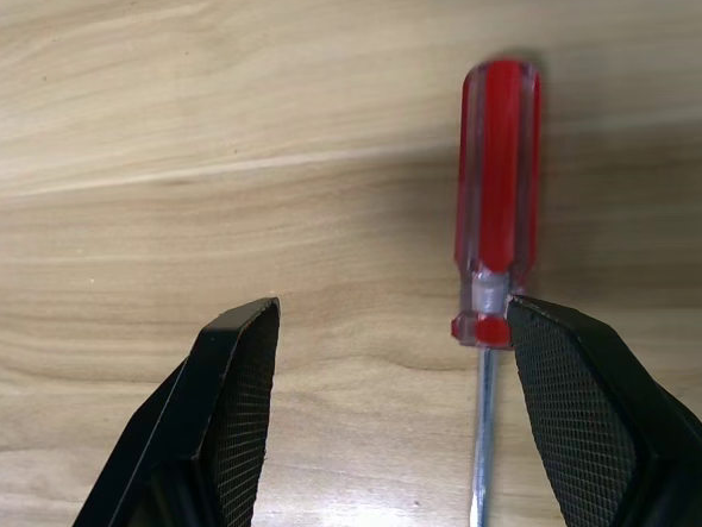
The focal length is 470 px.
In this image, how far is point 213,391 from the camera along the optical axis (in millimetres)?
66

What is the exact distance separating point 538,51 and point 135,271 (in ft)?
0.572

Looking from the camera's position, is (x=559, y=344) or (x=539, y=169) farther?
(x=539, y=169)

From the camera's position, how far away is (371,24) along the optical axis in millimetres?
177

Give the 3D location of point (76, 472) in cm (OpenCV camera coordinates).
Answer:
(-11.6, 8.9, 19.5)

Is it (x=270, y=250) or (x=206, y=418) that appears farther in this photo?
(x=270, y=250)

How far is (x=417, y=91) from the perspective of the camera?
0.169 metres

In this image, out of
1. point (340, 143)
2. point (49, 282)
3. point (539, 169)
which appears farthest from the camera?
point (49, 282)

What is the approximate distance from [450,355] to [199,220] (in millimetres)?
111

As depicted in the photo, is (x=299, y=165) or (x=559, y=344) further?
(x=299, y=165)

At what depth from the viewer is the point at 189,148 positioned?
0.193 m

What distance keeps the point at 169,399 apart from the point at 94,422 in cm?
16.0

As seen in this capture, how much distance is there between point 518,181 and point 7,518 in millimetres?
249

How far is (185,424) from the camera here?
0.203 feet

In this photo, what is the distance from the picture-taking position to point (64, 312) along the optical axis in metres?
0.202

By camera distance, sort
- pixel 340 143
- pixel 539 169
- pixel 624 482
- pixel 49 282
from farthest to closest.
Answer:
pixel 49 282, pixel 340 143, pixel 539 169, pixel 624 482

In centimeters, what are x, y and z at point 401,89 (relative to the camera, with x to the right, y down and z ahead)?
(1.8, -6.3, 17.1)

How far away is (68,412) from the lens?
7.79 inches

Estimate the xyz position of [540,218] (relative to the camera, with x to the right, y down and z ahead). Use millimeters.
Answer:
(60, -14, 149)

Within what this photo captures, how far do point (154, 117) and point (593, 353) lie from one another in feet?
0.628

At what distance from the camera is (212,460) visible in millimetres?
62

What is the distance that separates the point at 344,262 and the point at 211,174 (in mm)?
67

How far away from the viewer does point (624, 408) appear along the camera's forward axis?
6.2 centimetres
